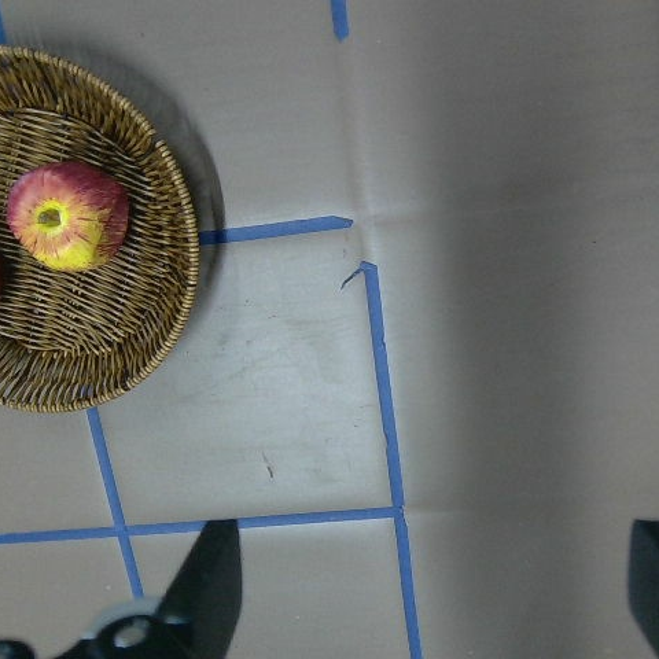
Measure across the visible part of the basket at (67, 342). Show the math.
Actual size ≈ 24.3 cm
Opposite edges: (62, 59), (62, 411)
Size in the image = 411 − 59 = 352 px
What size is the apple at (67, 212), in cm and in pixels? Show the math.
Actual size ≈ 6.8 cm
Opposite edges: (67, 162), (67, 269)
Size in the image = 269 − 162 = 107 px
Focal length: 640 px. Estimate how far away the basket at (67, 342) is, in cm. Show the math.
Distance from the camera = focal length × actual size / size in the image = 640 × 24.3 / 352 = 44.2 cm
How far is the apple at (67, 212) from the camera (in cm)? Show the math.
Distance from the camera = focal length × actual size / size in the image = 640 × 6.8 / 107 = 40.7 cm
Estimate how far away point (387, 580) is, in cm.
53.3
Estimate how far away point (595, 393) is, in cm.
47.6
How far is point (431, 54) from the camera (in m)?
0.42
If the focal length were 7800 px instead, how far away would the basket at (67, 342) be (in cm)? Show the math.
Distance from the camera = focal length × actual size / size in the image = 7800 × 24.3 / 352 = 538.5 cm
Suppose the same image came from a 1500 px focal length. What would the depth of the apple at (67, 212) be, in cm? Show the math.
Distance from the camera = focal length × actual size / size in the image = 1500 × 6.8 / 107 = 95.3 cm
